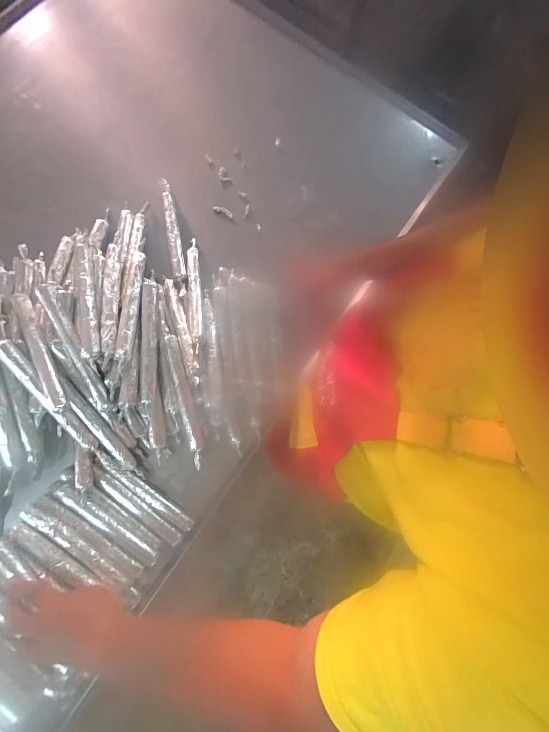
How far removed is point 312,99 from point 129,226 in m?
0.618

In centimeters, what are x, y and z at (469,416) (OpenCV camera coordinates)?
(14.5, 3.8, 24.4)

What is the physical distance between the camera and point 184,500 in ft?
2.048

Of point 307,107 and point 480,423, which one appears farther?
point 307,107

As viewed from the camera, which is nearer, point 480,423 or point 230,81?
point 480,423

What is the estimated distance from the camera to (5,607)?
18.47 inches

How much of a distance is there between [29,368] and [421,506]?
615mm

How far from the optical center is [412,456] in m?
0.277

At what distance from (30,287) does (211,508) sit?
0.549 meters

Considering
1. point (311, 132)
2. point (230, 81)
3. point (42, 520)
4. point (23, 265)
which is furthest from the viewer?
point (311, 132)

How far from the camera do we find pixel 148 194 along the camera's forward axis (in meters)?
0.748

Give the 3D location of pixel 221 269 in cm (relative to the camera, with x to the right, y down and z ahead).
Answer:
(-10.6, -19.3, 65.7)

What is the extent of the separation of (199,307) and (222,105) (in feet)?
1.862

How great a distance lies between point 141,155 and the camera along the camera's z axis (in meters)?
0.793

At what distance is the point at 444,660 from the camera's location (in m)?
0.195

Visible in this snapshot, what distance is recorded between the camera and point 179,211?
725 millimetres

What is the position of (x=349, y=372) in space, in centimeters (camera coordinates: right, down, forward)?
(8.9, 0.8, 38.4)

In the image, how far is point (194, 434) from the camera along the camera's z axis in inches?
24.16

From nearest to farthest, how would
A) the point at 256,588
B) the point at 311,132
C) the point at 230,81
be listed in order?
the point at 230,81 < the point at 311,132 < the point at 256,588

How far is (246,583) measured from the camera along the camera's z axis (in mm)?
1347

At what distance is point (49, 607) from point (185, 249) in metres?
0.652

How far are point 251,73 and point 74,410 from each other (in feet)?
2.915

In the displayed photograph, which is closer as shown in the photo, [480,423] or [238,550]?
[480,423]
